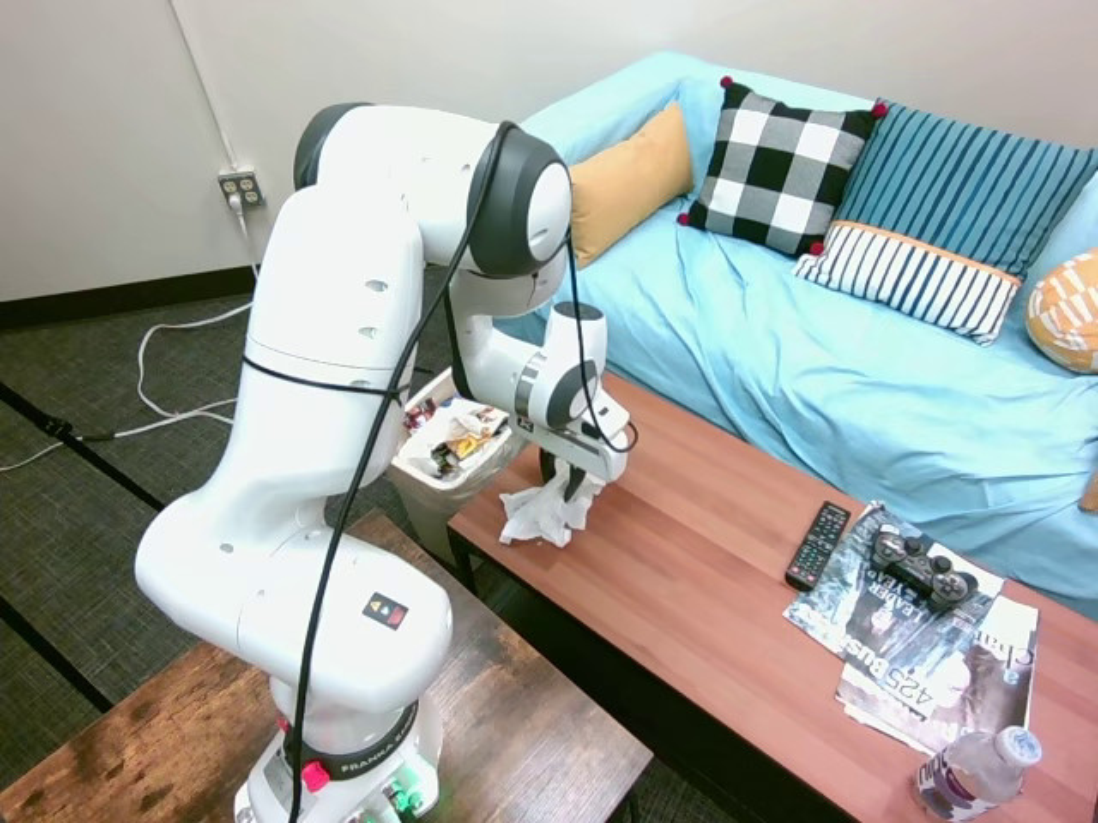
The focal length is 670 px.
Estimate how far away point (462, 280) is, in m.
0.718
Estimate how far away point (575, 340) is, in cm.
85.8
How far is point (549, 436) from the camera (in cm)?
103.0
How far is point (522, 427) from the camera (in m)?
1.062
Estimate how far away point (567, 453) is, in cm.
102.4
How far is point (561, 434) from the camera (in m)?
1.012
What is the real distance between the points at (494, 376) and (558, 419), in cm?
9.7
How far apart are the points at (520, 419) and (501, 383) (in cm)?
21.3
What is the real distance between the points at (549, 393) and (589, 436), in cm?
15.6
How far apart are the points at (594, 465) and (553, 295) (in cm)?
39.7
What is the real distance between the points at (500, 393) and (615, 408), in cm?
19.5
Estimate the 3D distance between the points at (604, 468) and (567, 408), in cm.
18.7
